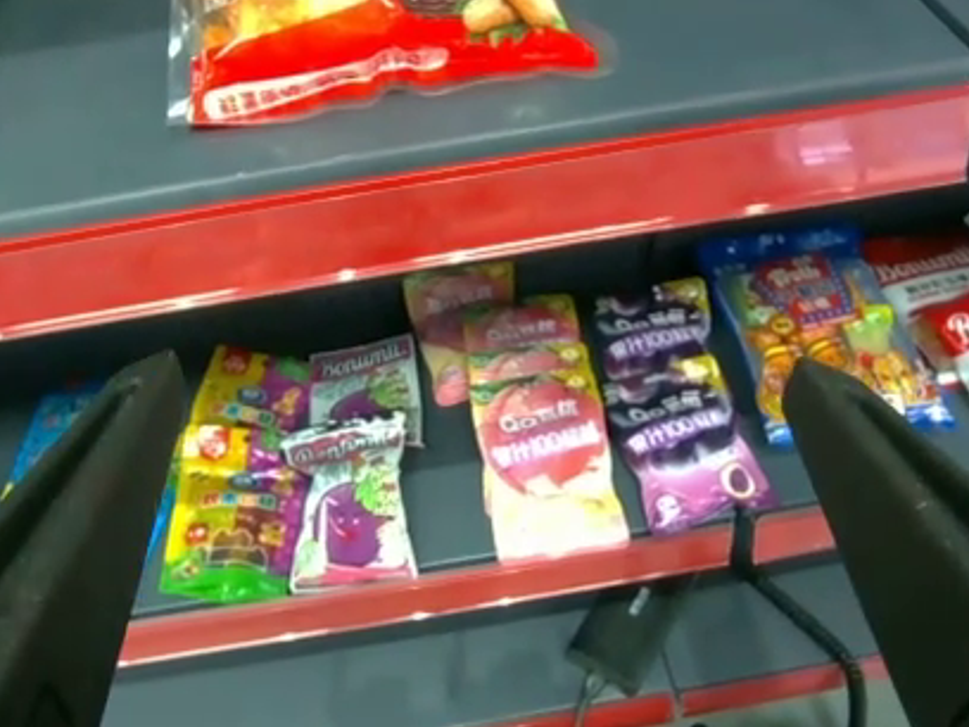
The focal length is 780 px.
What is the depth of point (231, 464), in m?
0.71
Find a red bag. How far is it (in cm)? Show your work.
Pixel: (314, 39)
Opposite edges: (195, 51), (594, 51)
Size in the image = 594 − 195 = 399 px
Real size ≈ 17.3 cm
Distance = focal length × real size / size in the image = 780 × 17.3 / 399 = 33.8 cm
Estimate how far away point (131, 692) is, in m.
1.01
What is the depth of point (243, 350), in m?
0.79
